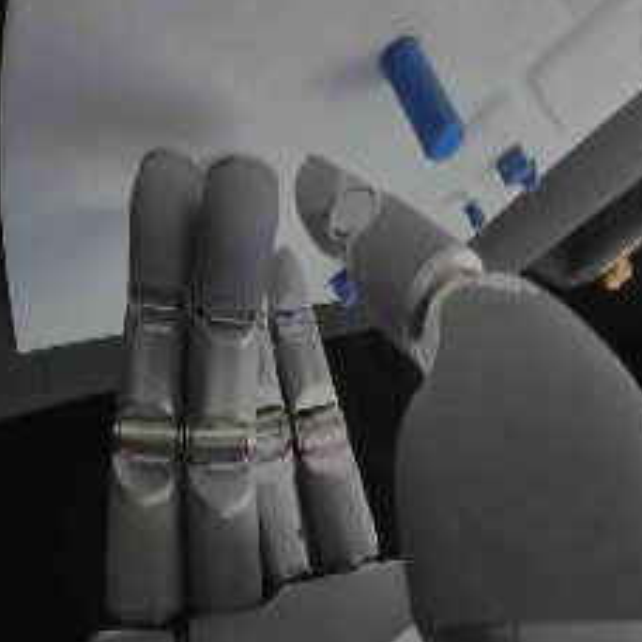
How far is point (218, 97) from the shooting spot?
0.117 meters

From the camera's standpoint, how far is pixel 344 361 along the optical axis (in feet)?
1.618

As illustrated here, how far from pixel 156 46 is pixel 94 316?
14.1cm

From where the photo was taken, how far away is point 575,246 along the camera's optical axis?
4.262 feet

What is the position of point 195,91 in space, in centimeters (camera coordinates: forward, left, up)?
(11.1, 4.1, 5.8)

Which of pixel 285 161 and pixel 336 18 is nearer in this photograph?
pixel 336 18

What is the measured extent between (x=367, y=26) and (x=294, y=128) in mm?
43

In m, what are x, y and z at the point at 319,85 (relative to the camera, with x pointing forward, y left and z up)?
(0.131, 0.002, 0.069)

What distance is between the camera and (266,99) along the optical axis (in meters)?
0.126

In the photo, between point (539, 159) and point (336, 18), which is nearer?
point (336, 18)

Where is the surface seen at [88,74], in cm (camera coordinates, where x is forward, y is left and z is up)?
(8.8, 6.6, 5.5)

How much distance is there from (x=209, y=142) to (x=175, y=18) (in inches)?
1.78

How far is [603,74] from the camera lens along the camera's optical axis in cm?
19.5

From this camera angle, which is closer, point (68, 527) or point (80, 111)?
point (80, 111)

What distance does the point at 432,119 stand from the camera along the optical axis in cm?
11.6

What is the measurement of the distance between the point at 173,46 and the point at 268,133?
0.171ft

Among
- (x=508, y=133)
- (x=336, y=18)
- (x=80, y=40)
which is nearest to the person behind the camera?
(x=80, y=40)

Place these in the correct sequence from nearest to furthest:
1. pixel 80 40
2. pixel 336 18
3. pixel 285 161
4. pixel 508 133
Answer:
1. pixel 80 40
2. pixel 336 18
3. pixel 285 161
4. pixel 508 133

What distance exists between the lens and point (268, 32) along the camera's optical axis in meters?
0.104

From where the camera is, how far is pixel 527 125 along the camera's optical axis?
0.226 m

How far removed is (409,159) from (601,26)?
129 mm

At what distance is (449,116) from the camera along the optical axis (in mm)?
114

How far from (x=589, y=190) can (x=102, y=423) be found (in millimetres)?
634
